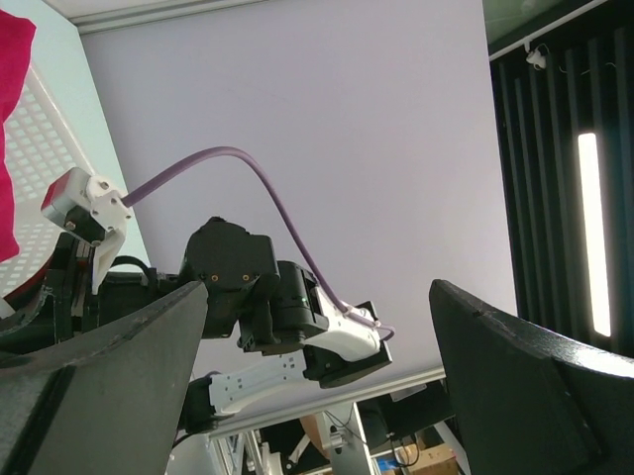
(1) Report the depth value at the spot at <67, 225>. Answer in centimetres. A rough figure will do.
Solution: 25
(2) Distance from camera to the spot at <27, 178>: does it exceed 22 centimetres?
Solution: Yes
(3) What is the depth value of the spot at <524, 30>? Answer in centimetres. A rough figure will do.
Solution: 231
